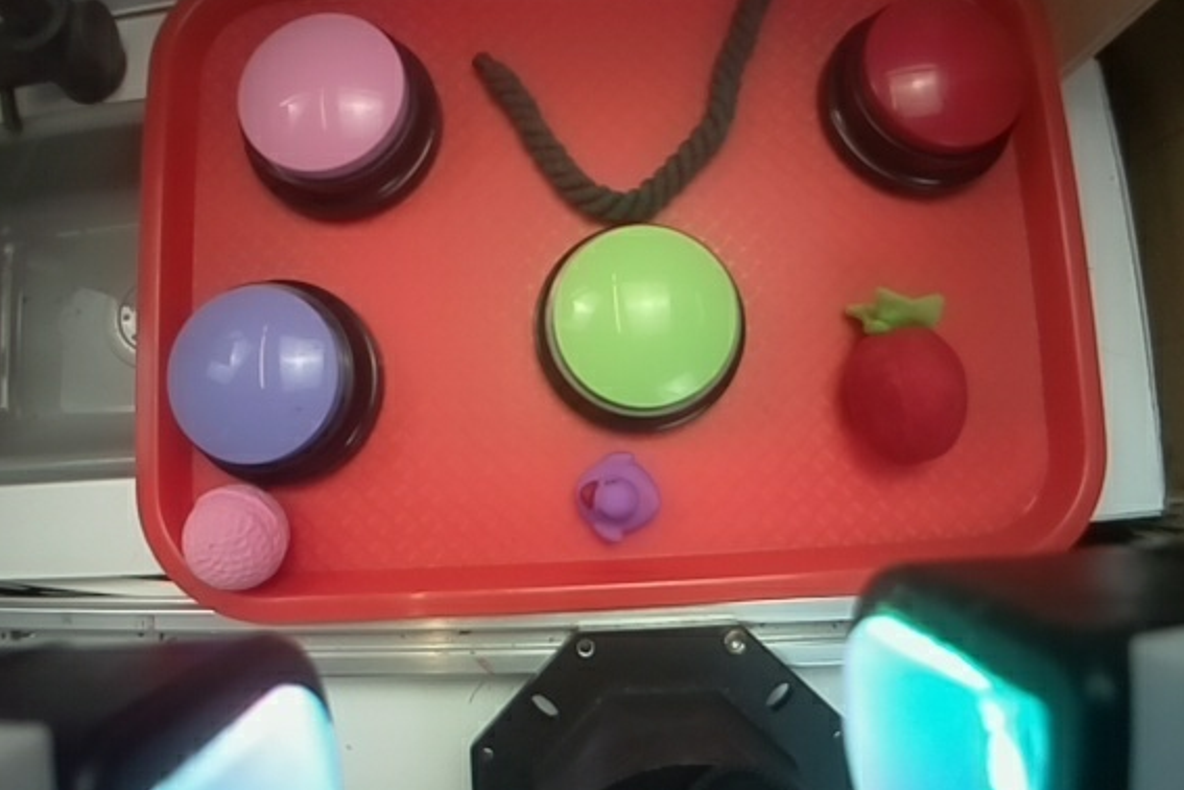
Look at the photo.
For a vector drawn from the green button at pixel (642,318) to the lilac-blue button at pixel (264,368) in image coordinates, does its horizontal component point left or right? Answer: left
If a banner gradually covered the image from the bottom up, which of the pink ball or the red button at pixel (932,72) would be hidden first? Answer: the pink ball
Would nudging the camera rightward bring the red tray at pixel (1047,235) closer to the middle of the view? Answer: yes
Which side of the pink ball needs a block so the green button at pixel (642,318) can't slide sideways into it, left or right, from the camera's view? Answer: right
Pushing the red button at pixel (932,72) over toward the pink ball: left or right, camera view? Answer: left
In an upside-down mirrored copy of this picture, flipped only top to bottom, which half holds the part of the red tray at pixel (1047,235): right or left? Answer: right
